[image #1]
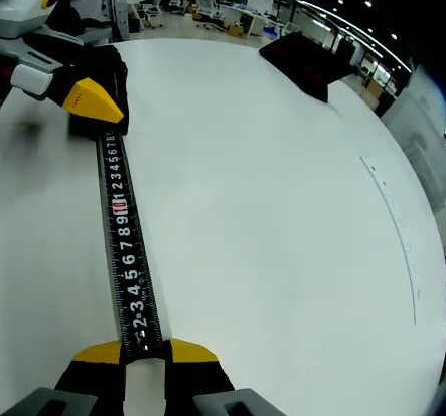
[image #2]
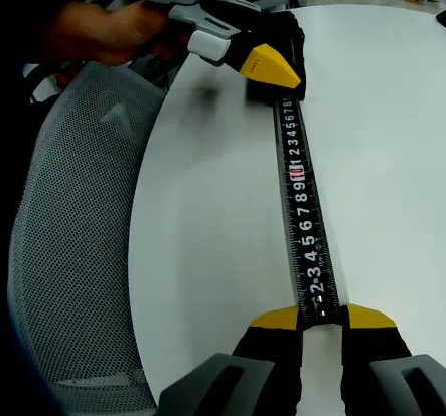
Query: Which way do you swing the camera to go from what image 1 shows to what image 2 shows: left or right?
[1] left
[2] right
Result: 1
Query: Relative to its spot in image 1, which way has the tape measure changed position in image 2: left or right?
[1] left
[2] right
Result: 2
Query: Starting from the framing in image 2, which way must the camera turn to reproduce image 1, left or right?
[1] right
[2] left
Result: 1
